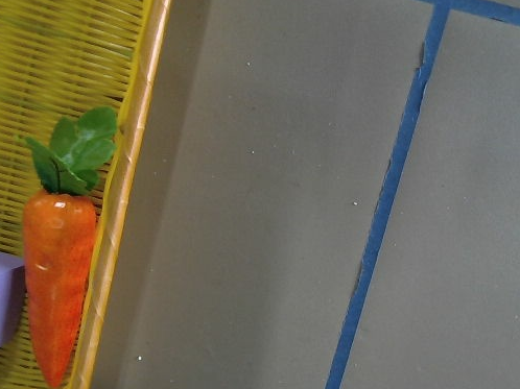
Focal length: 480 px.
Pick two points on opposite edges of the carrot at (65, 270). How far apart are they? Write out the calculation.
Actual size: about 17.8 cm
Opposite edges: (63, 378), (70, 120)
Size in pixels = sqrt((70 - 63)^2 + (378 - 120)^2) = 258 px
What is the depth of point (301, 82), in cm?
31.7
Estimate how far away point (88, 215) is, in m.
0.30
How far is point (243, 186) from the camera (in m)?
0.33
